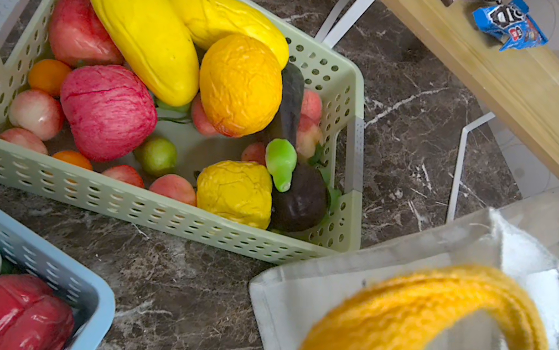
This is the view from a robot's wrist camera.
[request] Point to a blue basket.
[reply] column 86, row 278
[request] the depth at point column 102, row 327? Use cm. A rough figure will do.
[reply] around 20 centimeters
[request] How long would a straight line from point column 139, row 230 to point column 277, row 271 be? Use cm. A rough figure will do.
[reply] around 12 centimeters
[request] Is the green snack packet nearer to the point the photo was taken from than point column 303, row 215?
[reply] I can't tell, because I don't see any green snack packet.
